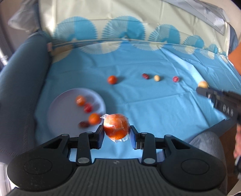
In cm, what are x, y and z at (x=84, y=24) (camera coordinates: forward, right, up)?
(49.8, -18.4, 42.5)

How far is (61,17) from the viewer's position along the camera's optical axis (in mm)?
434

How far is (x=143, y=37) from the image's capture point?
0.624 m

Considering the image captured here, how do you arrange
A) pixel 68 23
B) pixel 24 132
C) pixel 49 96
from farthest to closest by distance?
1. pixel 68 23
2. pixel 49 96
3. pixel 24 132

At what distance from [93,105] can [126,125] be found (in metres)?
0.260

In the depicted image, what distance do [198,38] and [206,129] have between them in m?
0.755

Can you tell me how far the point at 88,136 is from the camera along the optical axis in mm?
93

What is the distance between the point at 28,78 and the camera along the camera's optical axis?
334 millimetres

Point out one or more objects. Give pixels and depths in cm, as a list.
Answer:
- pivot pins (82, 160): 6.0 cm
- blue cloth (150, 105): 40.5 cm
- glossy orange (116, 128): 13.4 cm
- white plate (60, 108): 36.3 cm

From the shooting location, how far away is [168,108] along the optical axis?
15.79 inches

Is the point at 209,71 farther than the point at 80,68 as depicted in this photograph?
Yes

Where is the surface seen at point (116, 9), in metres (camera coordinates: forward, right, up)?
(0.470, -0.003, 0.509)

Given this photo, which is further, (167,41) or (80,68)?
(167,41)

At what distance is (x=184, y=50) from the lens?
654 millimetres

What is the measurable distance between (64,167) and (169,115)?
1.320ft

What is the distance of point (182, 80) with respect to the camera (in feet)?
1.609

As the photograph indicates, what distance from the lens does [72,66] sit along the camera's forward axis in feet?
1.662

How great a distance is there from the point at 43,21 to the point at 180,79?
82.4cm
